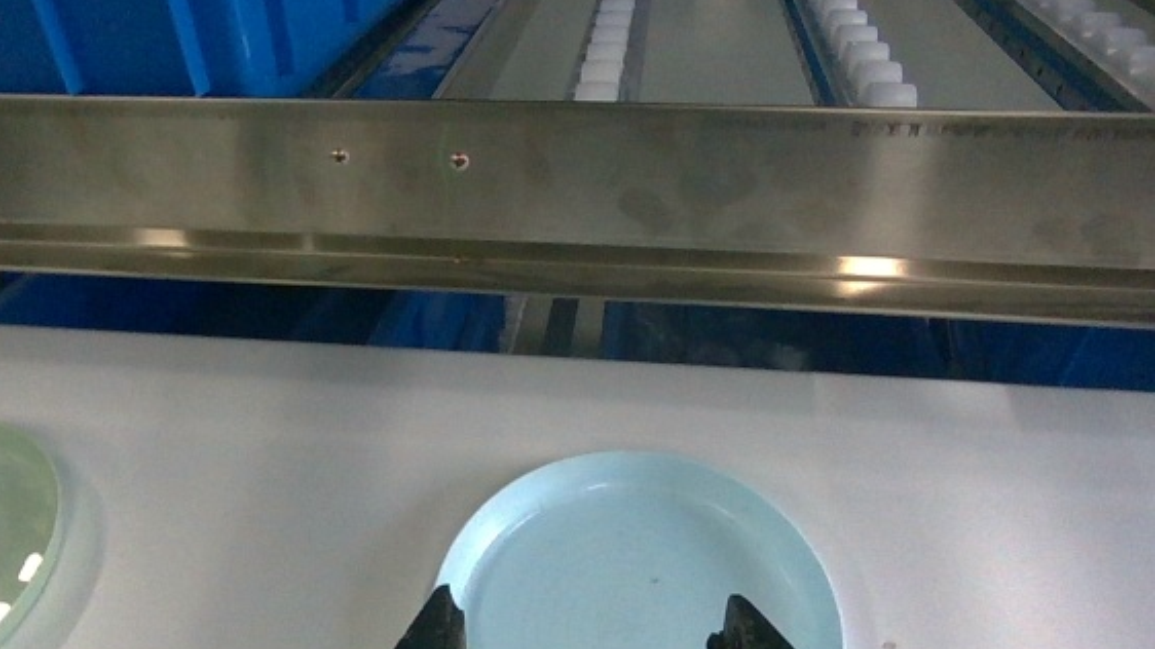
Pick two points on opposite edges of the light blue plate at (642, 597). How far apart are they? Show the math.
True size ≈ 18.5 cm
Edges: (438, 577), (837, 617)
Size in the image = √((837 − 438)² + (617 − 577)²) = 401 px
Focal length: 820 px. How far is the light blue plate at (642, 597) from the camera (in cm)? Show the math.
Distance from the camera = focal length × true size / size in the image = 820 × 18.5 / 401 = 37.8 cm
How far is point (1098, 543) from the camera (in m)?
0.408
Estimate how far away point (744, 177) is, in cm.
36.1
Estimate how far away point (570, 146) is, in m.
0.365
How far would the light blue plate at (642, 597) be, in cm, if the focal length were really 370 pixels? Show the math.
Distance from the camera = focal length × true size / size in the image = 370 × 18.5 / 401 = 17.1 cm
